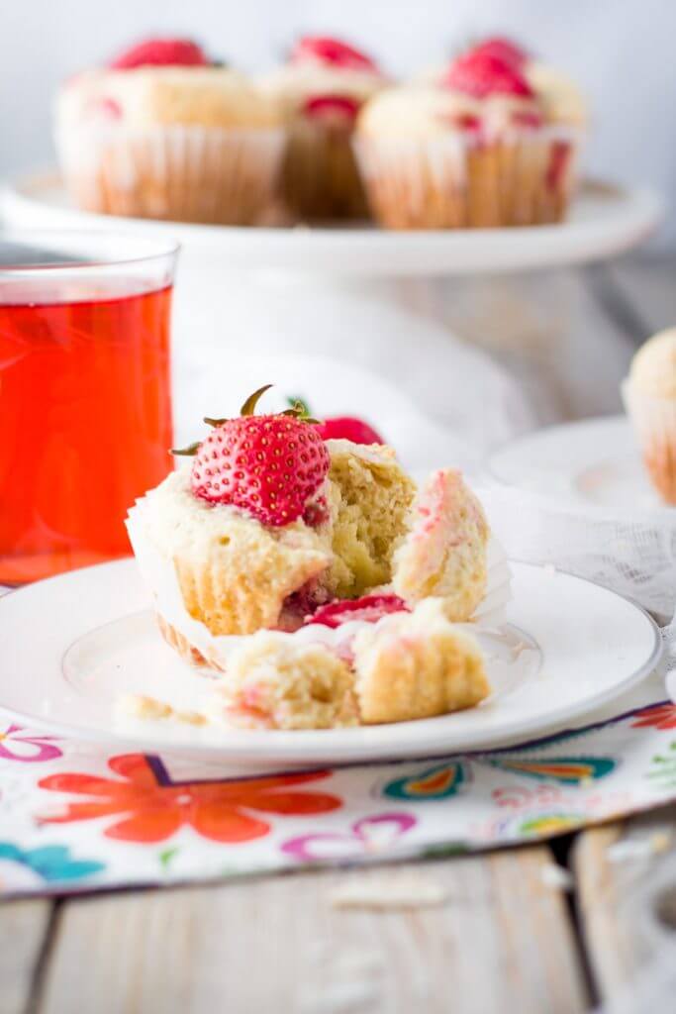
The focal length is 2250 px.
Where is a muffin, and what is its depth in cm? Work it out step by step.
Location: (316, 575)
Endpoints: (145, 496), (480, 658)
Span in pixels = √((480 - 145)² + (658 - 496)²) = 372 px
True span ≈ 7.6 cm
Depth = focal length × true span / span in pixels = 2250 × 7.6 / 372 = 46.0 cm
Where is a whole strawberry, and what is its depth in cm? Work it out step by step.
Location: (260, 463)
Endpoints: (182, 453), (329, 464)
Span in pixels = √((329 - 182)² + (464 - 453)²) = 147 px
True span ≈ 3.0 cm
Depth = focal length × true span / span in pixels = 2250 × 3.0 / 147 = 45.9 cm
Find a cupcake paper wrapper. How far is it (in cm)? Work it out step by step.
Location: (312, 633)
Endpoints: (154, 599), (504, 608)
Span in pixels = √((504 - 154)² + (608 - 599)²) = 350 px
True span ≈ 7.3 cm
Depth = focal length × true span / span in pixels = 2250 × 7.3 / 350 = 46.9 cm
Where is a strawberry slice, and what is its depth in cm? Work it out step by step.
Location: (357, 610)
Endpoints: (305, 621), (405, 602)
Span in pixels = √((405 - 305)² + (621 - 602)²) = 102 px
True span ≈ 2.0 cm
Depth = focal length × true span / span in pixels = 2250 × 2.0 / 102 = 44.1 cm
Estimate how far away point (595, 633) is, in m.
0.461
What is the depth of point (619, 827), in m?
0.406
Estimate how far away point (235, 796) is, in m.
0.418
